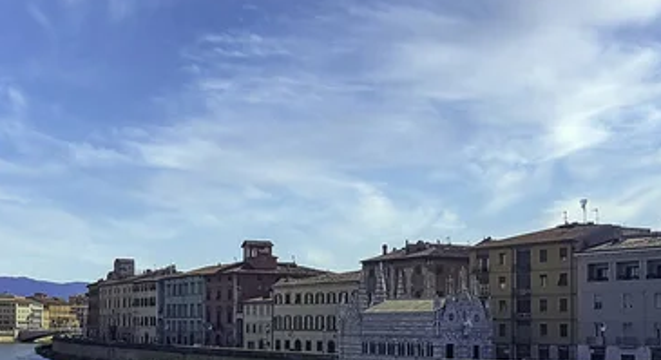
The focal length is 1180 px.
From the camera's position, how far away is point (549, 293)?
75.0 metres

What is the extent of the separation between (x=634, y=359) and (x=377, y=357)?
51.5 ft

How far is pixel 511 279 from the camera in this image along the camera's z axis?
255ft

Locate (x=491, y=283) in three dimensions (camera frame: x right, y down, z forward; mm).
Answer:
(10712, 6868, 79478)

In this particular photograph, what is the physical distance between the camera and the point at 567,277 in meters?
73.7

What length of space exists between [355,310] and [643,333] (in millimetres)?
18799

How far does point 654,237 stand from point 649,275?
339 centimetres

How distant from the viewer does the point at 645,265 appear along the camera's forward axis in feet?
224

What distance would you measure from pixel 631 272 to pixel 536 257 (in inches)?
319

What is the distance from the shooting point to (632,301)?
226 feet

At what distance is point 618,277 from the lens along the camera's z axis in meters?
69.8

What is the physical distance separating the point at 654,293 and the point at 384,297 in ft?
61.2

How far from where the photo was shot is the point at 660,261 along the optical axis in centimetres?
6728

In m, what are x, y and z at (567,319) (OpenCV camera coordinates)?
(14.55, 8.56, 73.53)

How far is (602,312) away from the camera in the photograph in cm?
7083

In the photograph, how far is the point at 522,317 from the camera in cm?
7675

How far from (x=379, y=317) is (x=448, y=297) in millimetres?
5445

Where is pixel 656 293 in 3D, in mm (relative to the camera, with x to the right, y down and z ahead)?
(18238, 6387, 67290)
